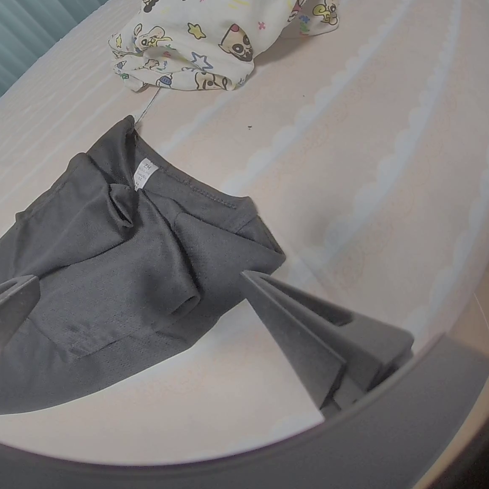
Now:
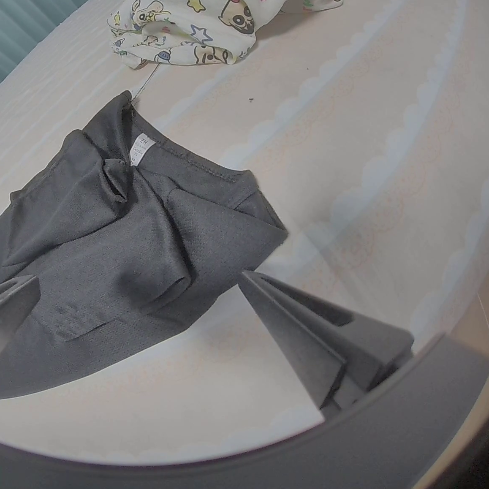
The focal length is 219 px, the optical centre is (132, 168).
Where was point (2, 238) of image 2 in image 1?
[7, 257]
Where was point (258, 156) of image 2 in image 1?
[256, 183]
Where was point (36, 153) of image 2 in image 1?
[40, 172]
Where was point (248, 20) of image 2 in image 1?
[247, 48]
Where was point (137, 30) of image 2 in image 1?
[139, 53]
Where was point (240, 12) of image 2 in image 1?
[239, 41]
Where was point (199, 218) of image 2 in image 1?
[201, 244]
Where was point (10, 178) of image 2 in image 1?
[14, 196]
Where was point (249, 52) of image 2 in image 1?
[247, 79]
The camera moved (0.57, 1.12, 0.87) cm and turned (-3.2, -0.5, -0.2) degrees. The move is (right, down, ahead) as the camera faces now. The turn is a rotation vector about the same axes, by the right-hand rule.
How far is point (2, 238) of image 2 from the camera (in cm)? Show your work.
Same point in image 1: (7, 257)
Lens distortion: too large to triangulate
Estimated depth ≈ 24.9 cm
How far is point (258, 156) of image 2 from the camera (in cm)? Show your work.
Same point in image 1: (256, 183)
Lens distortion: too large to triangulate
Estimated depth ≈ 13.8 cm
